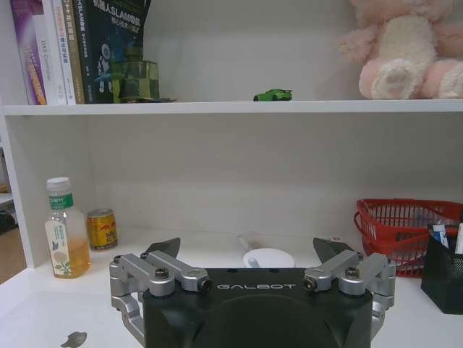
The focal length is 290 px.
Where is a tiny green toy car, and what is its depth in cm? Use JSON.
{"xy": [272, 94], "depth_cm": 53.9}
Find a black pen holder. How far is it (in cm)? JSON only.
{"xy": [443, 279], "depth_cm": 47.7}
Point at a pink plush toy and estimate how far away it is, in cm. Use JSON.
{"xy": [402, 41], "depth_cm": 50.4}
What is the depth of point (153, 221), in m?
0.820
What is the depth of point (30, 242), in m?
0.609
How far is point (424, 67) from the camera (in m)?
0.497
